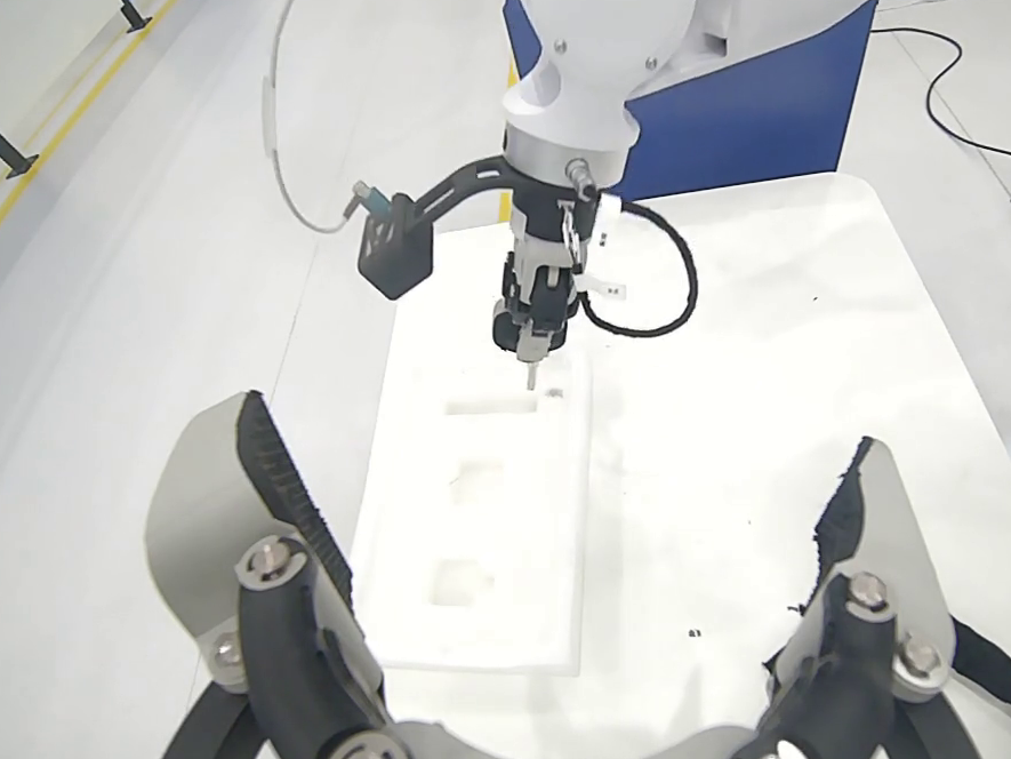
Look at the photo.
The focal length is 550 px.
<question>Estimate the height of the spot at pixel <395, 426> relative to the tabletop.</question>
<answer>0.031 meters</answer>
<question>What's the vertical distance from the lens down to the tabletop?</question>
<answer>0.468 meters</answer>
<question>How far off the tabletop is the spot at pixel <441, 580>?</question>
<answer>0.030 meters</answer>
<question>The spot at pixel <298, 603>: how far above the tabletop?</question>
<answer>0.393 meters</answer>
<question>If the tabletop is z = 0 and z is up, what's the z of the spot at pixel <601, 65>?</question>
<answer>0.338 meters</answer>
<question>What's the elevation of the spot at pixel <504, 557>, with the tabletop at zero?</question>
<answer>0.032 meters</answer>
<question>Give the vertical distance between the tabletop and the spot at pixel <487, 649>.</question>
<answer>0.038 meters</answer>
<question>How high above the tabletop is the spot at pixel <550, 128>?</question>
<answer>0.309 meters</answer>
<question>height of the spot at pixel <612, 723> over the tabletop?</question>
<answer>0.000 meters</answer>
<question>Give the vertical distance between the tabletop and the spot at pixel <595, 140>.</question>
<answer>0.300 meters</answer>
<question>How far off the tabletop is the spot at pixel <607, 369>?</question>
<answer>0.000 meters</answer>
